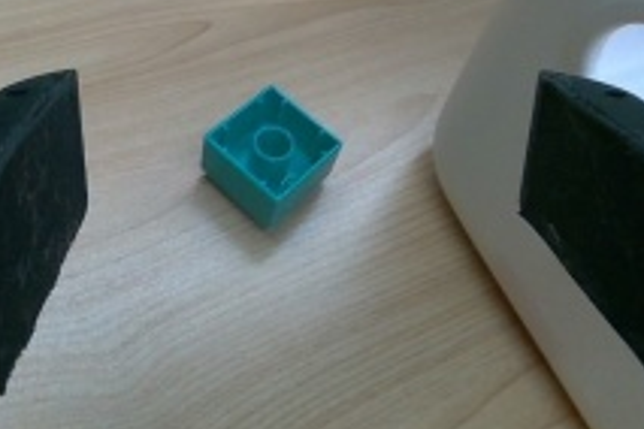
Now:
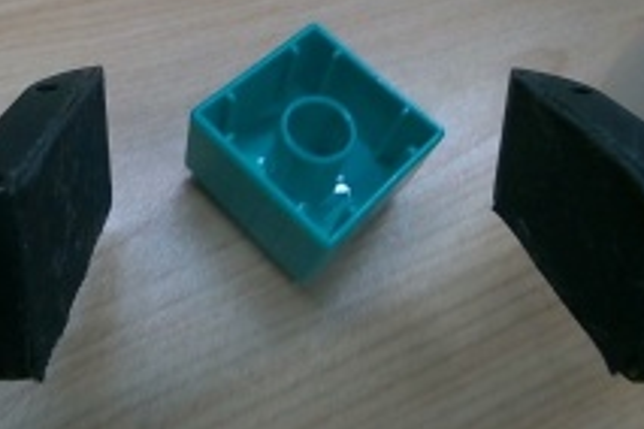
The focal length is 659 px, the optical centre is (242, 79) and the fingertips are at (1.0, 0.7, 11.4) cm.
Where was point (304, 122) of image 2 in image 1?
[266, 140]
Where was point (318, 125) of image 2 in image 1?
[274, 141]
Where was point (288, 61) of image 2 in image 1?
[257, 106]
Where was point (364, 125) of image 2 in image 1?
[299, 140]
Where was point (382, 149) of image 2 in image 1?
[309, 153]
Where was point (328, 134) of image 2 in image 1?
[279, 146]
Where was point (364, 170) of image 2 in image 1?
[301, 165]
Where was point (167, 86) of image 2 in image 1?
[188, 123]
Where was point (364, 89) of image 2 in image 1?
[299, 121]
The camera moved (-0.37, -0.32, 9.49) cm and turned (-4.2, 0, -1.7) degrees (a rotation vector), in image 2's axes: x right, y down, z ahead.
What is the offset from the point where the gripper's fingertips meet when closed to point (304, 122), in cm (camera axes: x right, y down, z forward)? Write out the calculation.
Match in image 1: (266, 140)
Lens distortion: small
With the camera's turn undone = (266, 140) rotated by (4.2, 0, 1.7) degrees = (265, 92)
Shift in x = 265 - 304 = -39 px
Pixels from centre = 265 - 242 = 23 px
Depth = (focal length * move right - pixels from centre * move ahead) / shift = (659 * (-0.37) - 23 * 9.49) / (-39) = (-243.83 - 218.27) / (-39) = -462.1 / (-39) = 11.8 cm
Right of the camera = (x - centre x) * depth / focal length = (304 - 242) * 11.8 / 659 = 1.1 cm
Down from the camera = (y - centre y) * depth / focal length = (122 - 79) * 11.8 / 659 = 0.8 cm
From the fingertips = (right, down, depth) - fingertips = (1.1, 0.8, 11.8) - (1.0, 0.7, 11.4) = (0.1, 0.1, 0.4) cm
Would the fingertips close on that exact spot? yes
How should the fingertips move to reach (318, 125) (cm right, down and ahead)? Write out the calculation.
Match in image 1: (274, 141)
Lens distortion: small
With the camera's turn undone = (274, 141) rotated by (4.2, 0, 1.7) degrees = (273, 93)
Shift in x = 273 - 318 = -45 px
Pixels from centre = 273 - 242 = 31 px
Depth = (focal length * move right - pixels from centre * move ahead) / shift = (659 * (-0.37) - 31 * 9.49) / (-45) = (-243.83 - 294.19) / (-45) = -538.02 / (-45) = 12.0 cm
Right of the camera = (x - centre x) * depth / focal length = (318 - 242) * 12.0 / 659 = 1.4 cm
Down from the camera = (y - centre y) * depth / focal length = (125 - 79) * 12.0 / 659 = 0.8 cm
From the fingertips = (right, down, depth) - fingertips = (1.4, 0.8, 12.0) - (1.0, 0.7, 11.4) = (0.4, 0.1, 0.6) cm
Would the fingertips close on that exact spot? maybe
